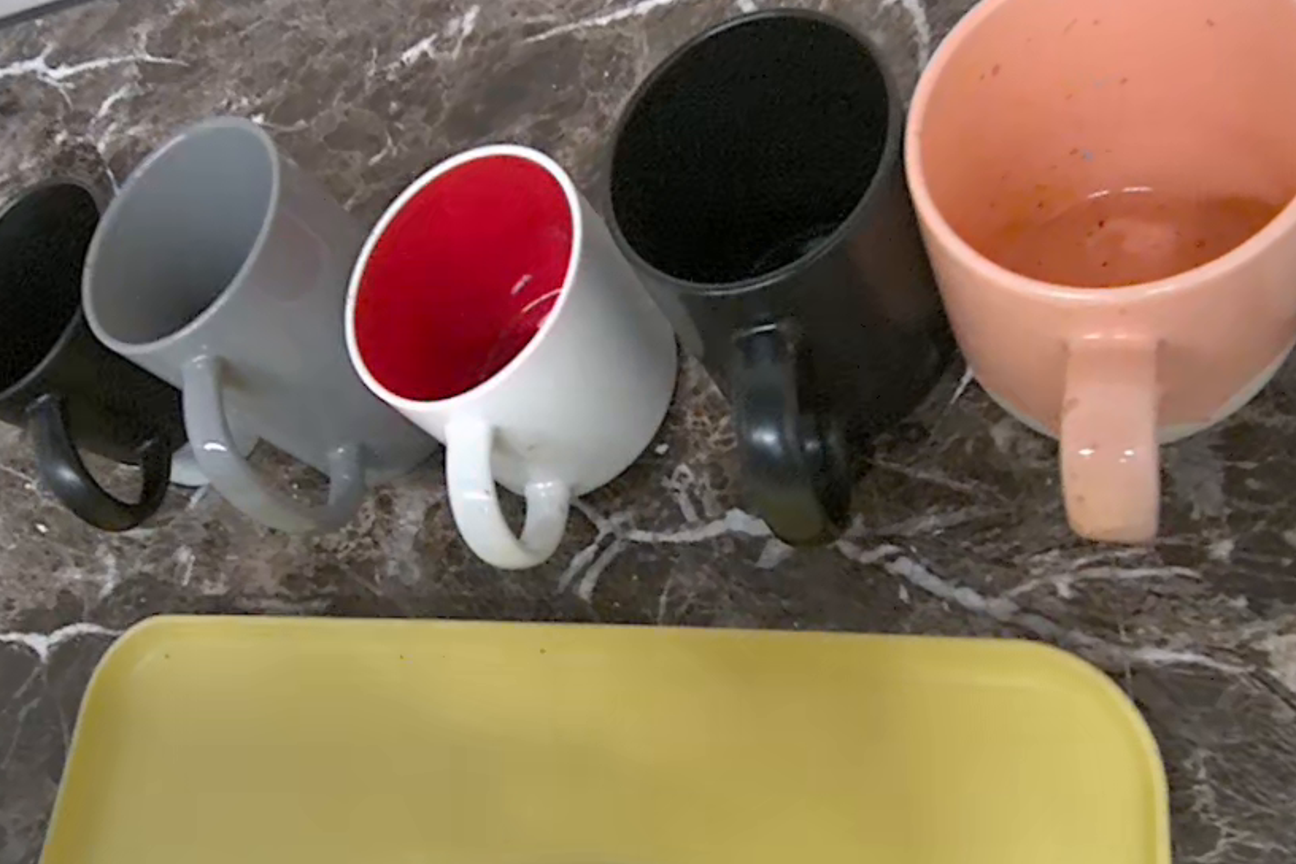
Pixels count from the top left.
Question: Would the dark mug at (x=756, y=194) go between two walls 4 centimetres apart?
Answer: no

Question: Give the depth of the dark mug at (x=756, y=194) relative to the camera.
Answer: 33.9 centimetres

Question: When you look at this photo, can you tell me which of the two, the plain grey mug at (x=207, y=242) or the yellow tray at (x=926, y=790), is positioned farther away from the camera that took it?
Answer: the plain grey mug

